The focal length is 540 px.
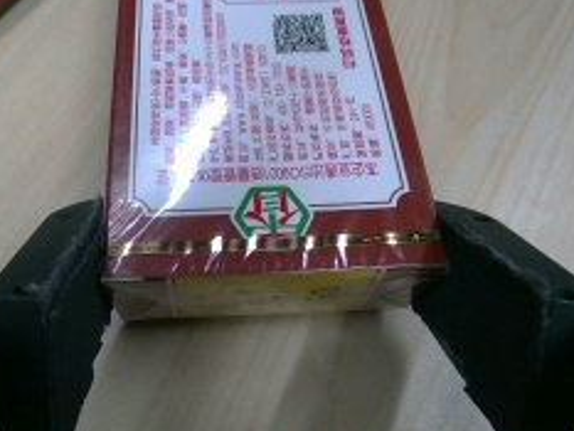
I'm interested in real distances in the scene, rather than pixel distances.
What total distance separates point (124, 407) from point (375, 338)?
0.05m

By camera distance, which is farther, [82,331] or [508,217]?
[508,217]

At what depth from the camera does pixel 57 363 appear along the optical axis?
6.4 centimetres

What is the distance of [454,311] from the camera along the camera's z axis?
0.09 m

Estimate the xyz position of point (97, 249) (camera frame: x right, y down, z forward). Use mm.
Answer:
(-29, 5, 79)

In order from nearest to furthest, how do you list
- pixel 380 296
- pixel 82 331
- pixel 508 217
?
1. pixel 82 331
2. pixel 380 296
3. pixel 508 217

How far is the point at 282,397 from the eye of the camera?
11.0cm

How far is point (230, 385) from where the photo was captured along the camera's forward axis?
0.360ft

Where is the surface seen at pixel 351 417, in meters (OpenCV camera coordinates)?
(0.012, 0.041, 0.110)

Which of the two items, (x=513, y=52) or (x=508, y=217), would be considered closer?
(x=508, y=217)

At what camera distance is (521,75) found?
15.1 cm

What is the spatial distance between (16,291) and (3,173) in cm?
7.3

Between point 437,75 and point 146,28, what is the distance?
0.08 m

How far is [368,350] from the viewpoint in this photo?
0.12 meters

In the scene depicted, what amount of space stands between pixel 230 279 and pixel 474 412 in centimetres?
6.5

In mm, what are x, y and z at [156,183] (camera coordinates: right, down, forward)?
(-21, -5, 82)

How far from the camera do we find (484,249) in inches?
3.09

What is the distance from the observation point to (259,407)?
109 millimetres

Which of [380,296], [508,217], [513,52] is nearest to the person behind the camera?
[380,296]

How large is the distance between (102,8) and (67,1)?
11 mm

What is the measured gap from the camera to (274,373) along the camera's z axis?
0.11m

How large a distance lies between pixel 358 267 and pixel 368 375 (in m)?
0.04
